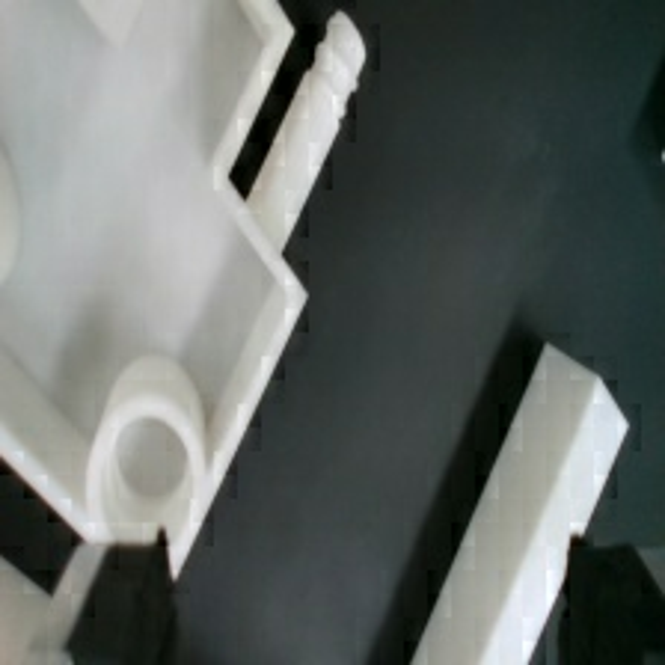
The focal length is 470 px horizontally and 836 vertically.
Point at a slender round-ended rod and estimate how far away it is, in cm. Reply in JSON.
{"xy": [301, 135], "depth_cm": 14.9}
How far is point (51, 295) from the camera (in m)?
0.15
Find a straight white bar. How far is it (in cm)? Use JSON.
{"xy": [559, 476], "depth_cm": 18.1}
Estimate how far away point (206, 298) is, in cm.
16.1
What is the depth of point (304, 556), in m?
0.19
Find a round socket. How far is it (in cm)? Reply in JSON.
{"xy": [143, 452], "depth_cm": 16.2}
